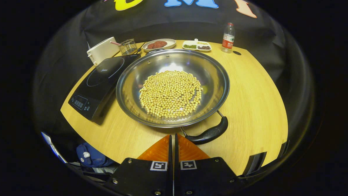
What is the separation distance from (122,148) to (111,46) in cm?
67.7

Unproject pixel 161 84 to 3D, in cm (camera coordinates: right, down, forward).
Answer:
(-3.6, -4.5, 26.5)

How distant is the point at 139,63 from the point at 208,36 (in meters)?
0.54

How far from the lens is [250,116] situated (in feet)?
0.62

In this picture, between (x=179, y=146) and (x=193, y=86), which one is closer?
(x=179, y=146)

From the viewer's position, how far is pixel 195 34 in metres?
0.49

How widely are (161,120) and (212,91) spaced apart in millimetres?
139

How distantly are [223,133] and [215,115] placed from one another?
0.06m

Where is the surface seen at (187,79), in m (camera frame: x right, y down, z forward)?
(0.040, -0.062, 0.269)

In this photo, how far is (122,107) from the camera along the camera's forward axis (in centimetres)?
16.1

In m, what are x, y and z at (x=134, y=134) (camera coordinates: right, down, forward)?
(-0.093, 0.101, 0.196)

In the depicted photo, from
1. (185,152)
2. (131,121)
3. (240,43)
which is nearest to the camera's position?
(185,152)

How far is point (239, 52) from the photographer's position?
416 millimetres

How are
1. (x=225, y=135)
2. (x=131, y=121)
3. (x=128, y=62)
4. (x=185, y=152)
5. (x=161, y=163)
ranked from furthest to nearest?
1. (x=128, y=62)
2. (x=131, y=121)
3. (x=225, y=135)
4. (x=185, y=152)
5. (x=161, y=163)

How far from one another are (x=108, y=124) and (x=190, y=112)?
23.1cm

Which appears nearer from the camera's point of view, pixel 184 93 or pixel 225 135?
pixel 225 135

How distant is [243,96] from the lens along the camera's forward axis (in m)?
0.23

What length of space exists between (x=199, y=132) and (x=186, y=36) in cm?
66.6

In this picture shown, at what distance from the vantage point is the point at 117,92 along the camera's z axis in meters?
0.19

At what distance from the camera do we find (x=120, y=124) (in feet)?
0.70

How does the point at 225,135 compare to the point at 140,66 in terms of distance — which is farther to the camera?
the point at 140,66

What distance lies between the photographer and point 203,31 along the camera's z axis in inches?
18.10

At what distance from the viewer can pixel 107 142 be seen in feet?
0.59
